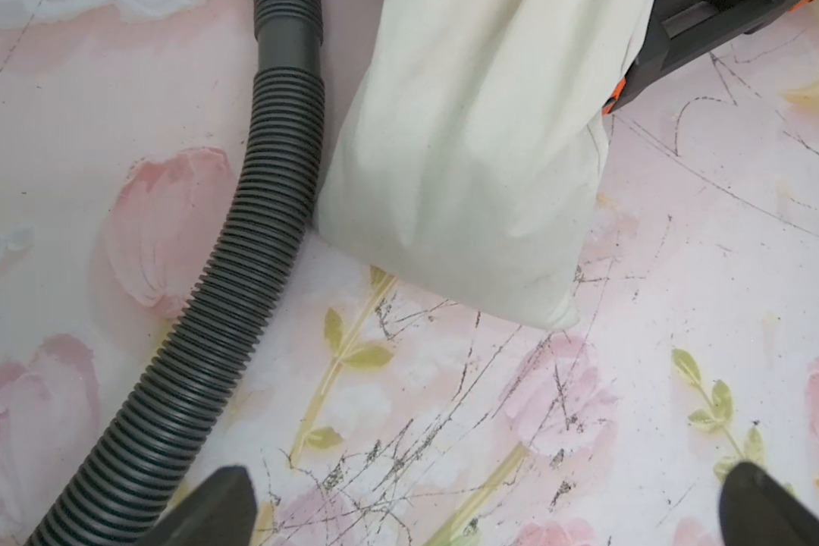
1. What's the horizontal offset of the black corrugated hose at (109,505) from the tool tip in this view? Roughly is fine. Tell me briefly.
18 centimeters to the left, more or less.
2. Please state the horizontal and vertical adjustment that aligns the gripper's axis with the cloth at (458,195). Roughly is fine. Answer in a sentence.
Shift 1 centimeter to the left and 2 centimeters down.
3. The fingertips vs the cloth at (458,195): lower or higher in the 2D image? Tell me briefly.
In the 2D image, the fingertips appear lower than the cloth at (458,195).
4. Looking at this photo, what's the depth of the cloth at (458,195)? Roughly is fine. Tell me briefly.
Around 25 centimeters.
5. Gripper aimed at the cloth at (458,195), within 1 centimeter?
No.
